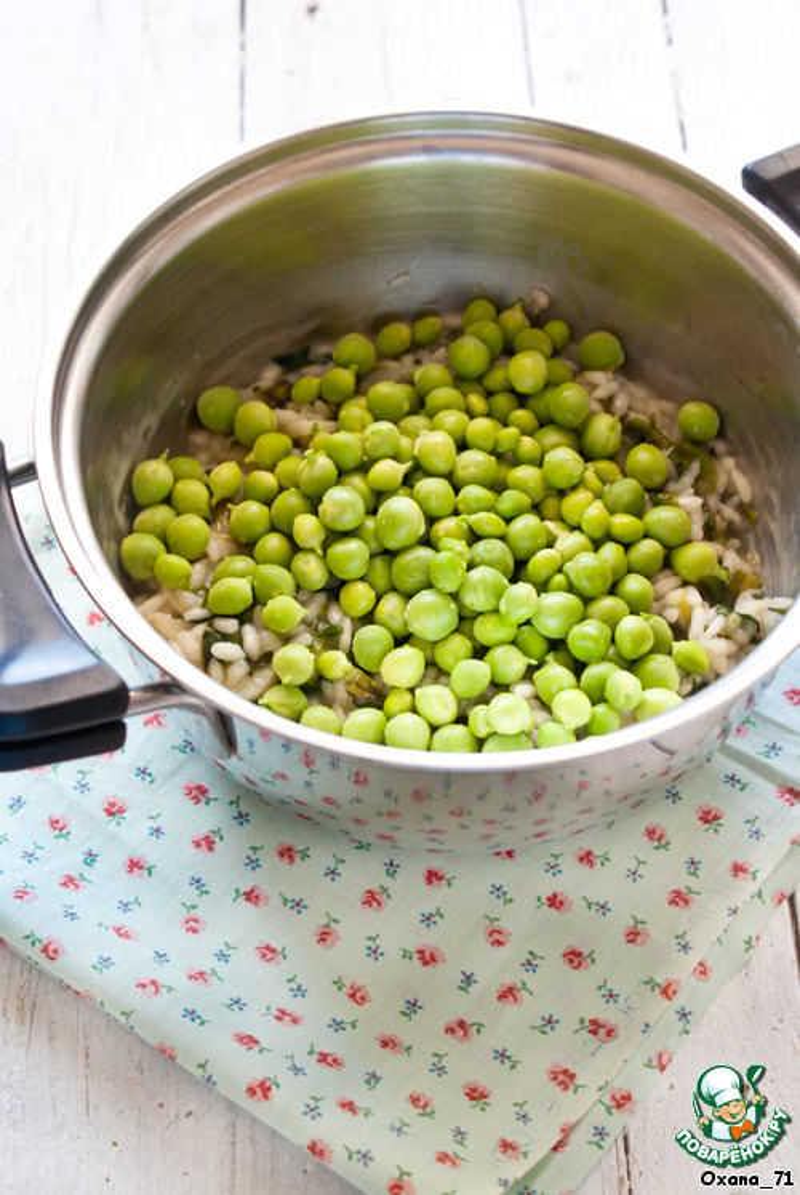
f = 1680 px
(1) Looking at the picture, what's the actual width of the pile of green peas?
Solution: 150 mm.
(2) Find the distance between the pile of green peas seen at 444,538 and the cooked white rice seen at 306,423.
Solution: 59 mm.
